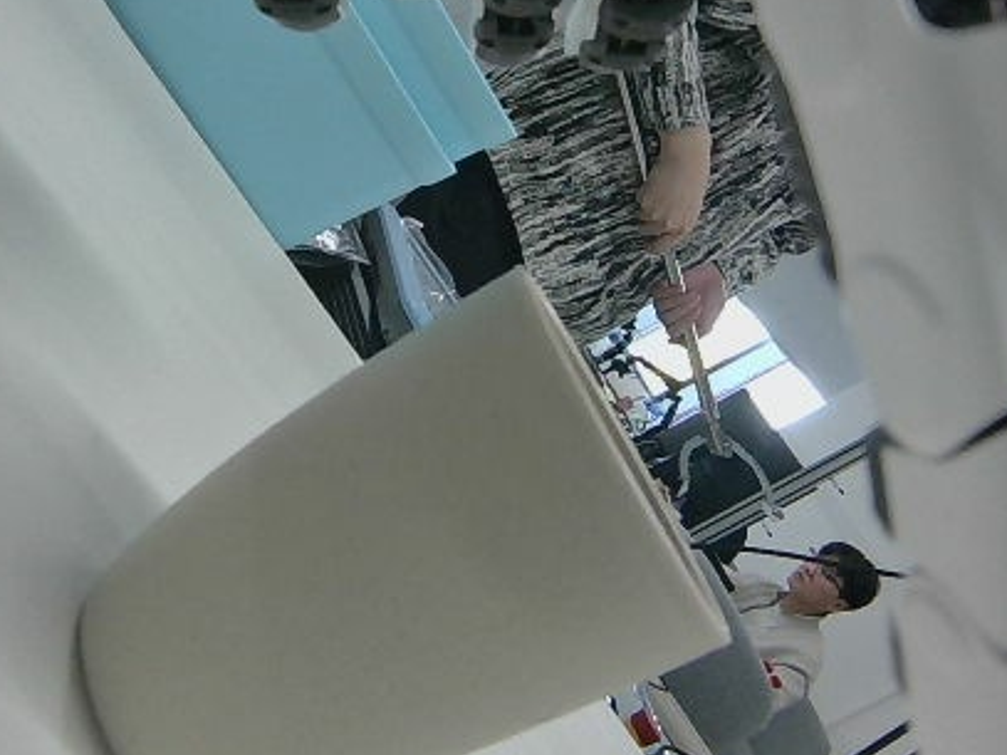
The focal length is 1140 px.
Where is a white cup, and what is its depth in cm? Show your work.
Location: (439, 560)
Endpoints: (274, 428), (463, 751)
Apparent size = sqrt((463 - 274)^2 + (751 - 428)^2) = 374 px
Real size ≈ 6.6 cm
Depth = focal length * real size / apparent size = 1140 * 6.6 / 374 = 20.1 cm
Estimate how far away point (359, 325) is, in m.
0.74
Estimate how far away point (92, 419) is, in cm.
27.0
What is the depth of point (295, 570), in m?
0.20
